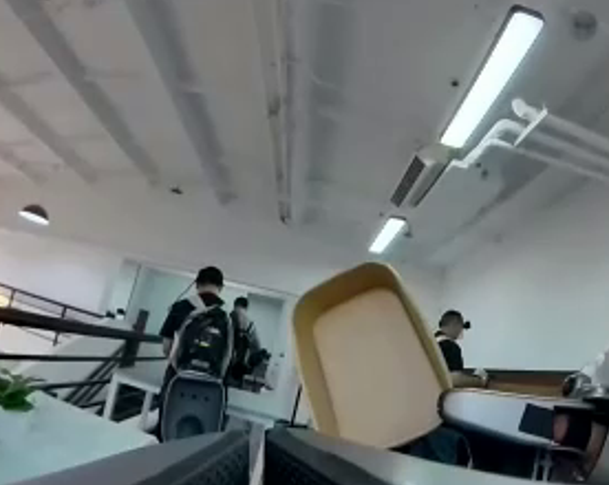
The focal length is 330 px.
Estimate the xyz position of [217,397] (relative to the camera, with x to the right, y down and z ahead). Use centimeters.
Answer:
(-45.8, 84.4, 164.0)

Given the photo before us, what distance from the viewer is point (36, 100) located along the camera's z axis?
384.4 cm

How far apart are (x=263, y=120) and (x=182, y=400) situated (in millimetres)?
3262

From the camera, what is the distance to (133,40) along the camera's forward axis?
2887mm

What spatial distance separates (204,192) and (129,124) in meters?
2.062

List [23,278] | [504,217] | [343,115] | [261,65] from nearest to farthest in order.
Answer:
[261,65]
[343,115]
[504,217]
[23,278]

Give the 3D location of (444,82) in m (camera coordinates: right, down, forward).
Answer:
(1.246, -1.402, 2.749)

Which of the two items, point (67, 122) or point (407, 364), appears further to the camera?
point (67, 122)

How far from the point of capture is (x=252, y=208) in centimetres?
620.9

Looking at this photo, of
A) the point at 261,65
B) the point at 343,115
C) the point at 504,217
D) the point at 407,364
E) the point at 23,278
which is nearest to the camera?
the point at 407,364

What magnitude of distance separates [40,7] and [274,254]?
4.952m

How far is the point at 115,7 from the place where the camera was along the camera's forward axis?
248.5cm

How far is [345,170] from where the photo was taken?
171.54 inches

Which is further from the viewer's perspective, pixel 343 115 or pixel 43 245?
pixel 43 245

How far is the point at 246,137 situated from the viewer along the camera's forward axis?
13.986 feet

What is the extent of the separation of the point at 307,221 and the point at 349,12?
160.79 inches

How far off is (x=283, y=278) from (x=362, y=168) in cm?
254.7

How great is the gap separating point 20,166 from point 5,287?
2.497m

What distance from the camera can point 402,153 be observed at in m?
3.787

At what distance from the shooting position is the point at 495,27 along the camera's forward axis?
6.963ft

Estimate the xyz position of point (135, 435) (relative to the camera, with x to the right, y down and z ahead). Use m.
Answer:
(-0.580, 0.682, 0.963)

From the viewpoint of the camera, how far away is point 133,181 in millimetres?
6065

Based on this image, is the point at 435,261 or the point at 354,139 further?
the point at 435,261
